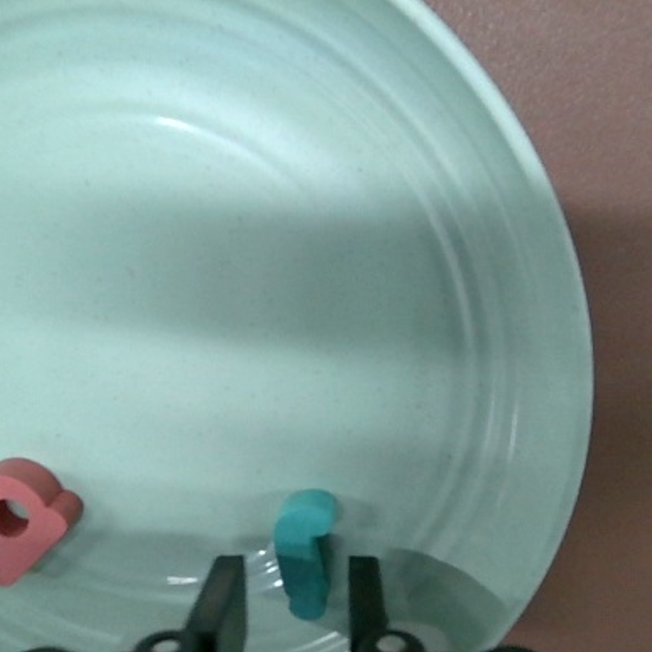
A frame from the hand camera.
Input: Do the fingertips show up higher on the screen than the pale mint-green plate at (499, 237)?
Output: No.
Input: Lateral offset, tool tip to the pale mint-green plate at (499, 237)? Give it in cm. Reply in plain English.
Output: Measured sideways from the fingers, the position of the pale mint-green plate at (499, 237) is 4 cm to the right.
